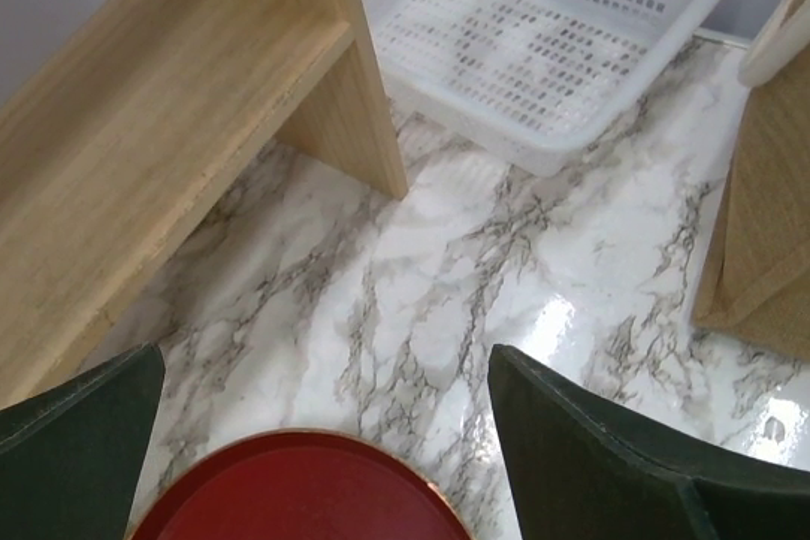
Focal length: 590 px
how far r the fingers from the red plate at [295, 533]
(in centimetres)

35.5 centimetres

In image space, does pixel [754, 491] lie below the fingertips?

yes

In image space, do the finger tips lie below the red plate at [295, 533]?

no

